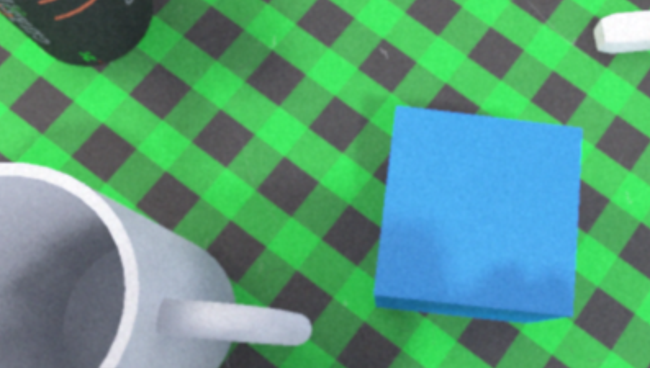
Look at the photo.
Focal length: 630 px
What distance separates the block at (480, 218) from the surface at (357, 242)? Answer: about 76 mm
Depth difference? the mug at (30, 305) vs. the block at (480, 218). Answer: about 41 mm
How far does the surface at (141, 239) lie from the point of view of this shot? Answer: about 176 mm
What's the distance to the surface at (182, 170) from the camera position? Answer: about 280 mm
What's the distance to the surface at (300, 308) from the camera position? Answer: about 261 mm
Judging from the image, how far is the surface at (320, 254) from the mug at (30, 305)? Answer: about 105 mm
